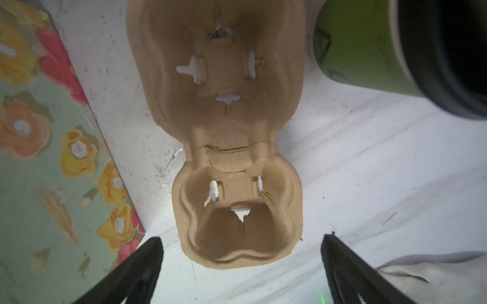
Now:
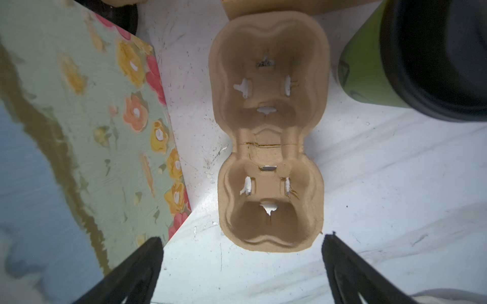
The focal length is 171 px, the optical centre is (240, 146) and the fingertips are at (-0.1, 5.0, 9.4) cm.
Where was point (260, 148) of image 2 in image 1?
[222, 153]
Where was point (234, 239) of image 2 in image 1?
[202, 261]
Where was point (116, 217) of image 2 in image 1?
out of view
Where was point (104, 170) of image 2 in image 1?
out of view
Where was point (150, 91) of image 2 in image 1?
[52, 86]
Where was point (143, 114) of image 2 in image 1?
[39, 126]
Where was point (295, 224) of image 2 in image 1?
[272, 229]
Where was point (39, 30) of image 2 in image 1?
out of view
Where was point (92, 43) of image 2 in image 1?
out of view
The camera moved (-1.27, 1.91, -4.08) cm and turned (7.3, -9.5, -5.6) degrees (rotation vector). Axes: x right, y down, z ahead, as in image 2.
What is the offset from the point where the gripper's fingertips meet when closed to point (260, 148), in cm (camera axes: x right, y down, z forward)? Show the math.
Match in image 1: (222, 153)
Lens distortion: small
With the camera's turn undone = (222, 153) rotated by (-7.3, 9.5, 5.6) degrees = (249, 175)
Shift in y = 175 - 148 = 27 px
Pixels from centre = 175 - 146 = 29 px
Depth = (focal length × move down - pixels from centre × move ahead) / shift = (171 × 1.91 - 29 × (-4.08)) / 27 = (326.61 - (-118.32)) / 27 = 444.93 / 27 = 16.5 cm
Right of the camera = (x - centre x) × depth / focal length = (260 - 240) × 16.5 / 171 = 1.9 cm
Down from the camera = (y - centre y) × depth / focal length = (148 - 146) × 16.5 / 171 = 0.2 cm
From the fingertips = (right, down, depth) - fingertips = (1.9, 0.2, 16.5) - (-0.1, 5.0, 9.4) = (2.0, -4.8, 7.1) cm
Between the fingers? no
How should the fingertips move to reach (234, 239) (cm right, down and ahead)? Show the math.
Match in image 1: (202, 261)
Lens distortion: small
With the camera's turn undone = (202, 261) rotated by (-7.3, 9.5, 5.6) degrees = (216, 288)
Shift in y = 288 - 239 = 49 px
Pixels from centre = 288 - 146 = 142 px
Depth = (focal length × move down - pixels from centre × move ahead) / shift = (171 × 1.91 - 142 × (-4.08)) / 49 = (326.61 - (-579.36)) / 49 = 905.97 / 49 = 18.5 cm
Right of the camera ≈ -0.7 cm
Down from the camera ≈ 9.4 cm
From the fingertips = (right, down, depth) - fingertips = (-0.7, 9.4, 18.5) - (-0.1, 5.0, 9.4) = (-0.6, 4.4, 9.1) cm
Between the fingers? no
